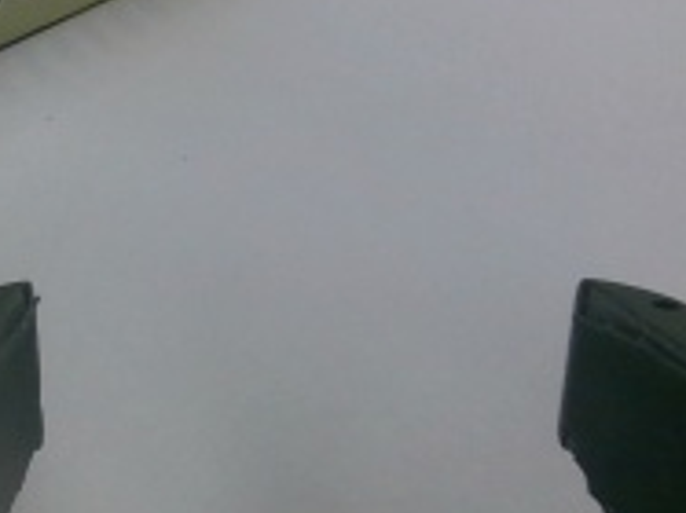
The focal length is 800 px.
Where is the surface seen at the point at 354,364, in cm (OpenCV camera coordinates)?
(0.2, 2.6, 19.0)

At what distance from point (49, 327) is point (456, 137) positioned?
5.33 inches

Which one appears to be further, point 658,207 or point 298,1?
point 298,1

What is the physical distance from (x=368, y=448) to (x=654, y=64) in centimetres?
17.6

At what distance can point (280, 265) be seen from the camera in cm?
21.6

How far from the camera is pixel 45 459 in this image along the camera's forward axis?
6.77 inches

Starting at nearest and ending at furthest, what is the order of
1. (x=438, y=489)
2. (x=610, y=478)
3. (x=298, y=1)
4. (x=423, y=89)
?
1. (x=610, y=478)
2. (x=438, y=489)
3. (x=423, y=89)
4. (x=298, y=1)

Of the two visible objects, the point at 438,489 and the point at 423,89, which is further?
the point at 423,89

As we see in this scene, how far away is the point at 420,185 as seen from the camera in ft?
0.784

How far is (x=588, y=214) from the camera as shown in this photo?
226 millimetres

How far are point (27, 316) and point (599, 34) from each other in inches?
9.96

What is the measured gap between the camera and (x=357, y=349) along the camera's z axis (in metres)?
0.193

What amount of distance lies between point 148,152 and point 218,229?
51mm

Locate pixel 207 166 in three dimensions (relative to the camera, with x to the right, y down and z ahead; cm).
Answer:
(-4.4, -2.9, 25.2)

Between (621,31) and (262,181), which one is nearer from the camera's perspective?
(262,181)

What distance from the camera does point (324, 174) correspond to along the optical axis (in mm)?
246

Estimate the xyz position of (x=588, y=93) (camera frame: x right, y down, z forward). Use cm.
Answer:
(7.6, -5.2, 26.8)

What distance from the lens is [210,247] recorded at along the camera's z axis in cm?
22.4

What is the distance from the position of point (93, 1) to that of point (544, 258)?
0.237 metres

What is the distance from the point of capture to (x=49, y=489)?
0.167 meters

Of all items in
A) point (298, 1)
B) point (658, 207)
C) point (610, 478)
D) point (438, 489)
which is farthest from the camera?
point (298, 1)

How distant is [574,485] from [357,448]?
4.3cm

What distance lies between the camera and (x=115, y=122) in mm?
275
